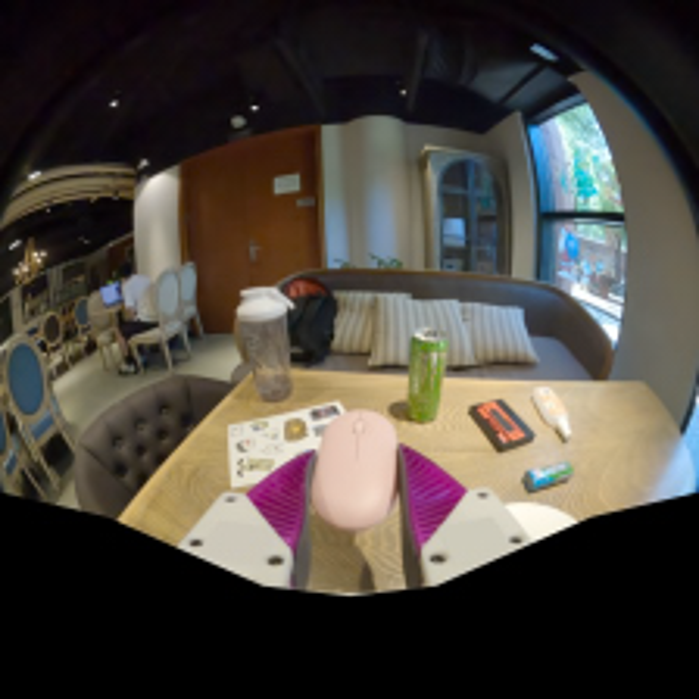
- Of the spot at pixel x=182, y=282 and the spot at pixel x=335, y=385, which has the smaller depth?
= spot at pixel x=335, y=385
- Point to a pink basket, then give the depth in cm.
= not visible
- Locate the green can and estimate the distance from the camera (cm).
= x=425, y=376, 41.0 centimetres
